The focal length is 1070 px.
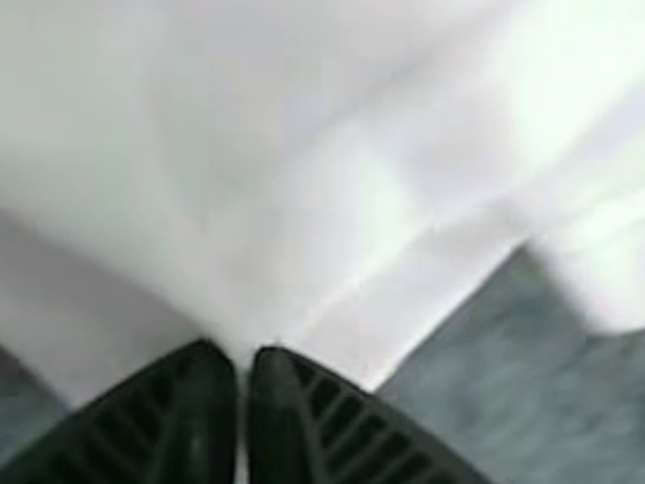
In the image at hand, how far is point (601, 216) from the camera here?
0.136m

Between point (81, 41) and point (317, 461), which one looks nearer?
point (317, 461)

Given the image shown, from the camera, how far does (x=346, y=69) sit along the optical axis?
0.136 meters

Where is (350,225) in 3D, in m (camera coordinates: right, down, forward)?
(0.004, -0.002, 0.133)

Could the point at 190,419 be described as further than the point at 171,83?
No

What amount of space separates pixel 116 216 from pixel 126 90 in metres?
0.016

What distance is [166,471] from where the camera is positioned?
0.107 m

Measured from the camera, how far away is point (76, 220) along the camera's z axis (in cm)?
13.3

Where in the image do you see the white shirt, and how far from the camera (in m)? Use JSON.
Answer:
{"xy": [315, 29], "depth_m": 0.137}

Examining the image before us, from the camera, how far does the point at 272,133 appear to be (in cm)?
13.4

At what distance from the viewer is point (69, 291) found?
13.5cm

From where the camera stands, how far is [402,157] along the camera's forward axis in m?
0.133

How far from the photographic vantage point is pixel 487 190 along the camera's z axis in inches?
5.24

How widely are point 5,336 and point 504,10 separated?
0.248ft

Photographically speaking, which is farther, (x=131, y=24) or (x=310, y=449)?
(x=131, y=24)

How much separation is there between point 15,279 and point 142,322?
0.057 ft

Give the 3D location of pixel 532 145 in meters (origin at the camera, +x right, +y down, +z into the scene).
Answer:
(0.026, -0.012, 0.132)

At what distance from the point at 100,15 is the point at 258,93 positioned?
2.4cm
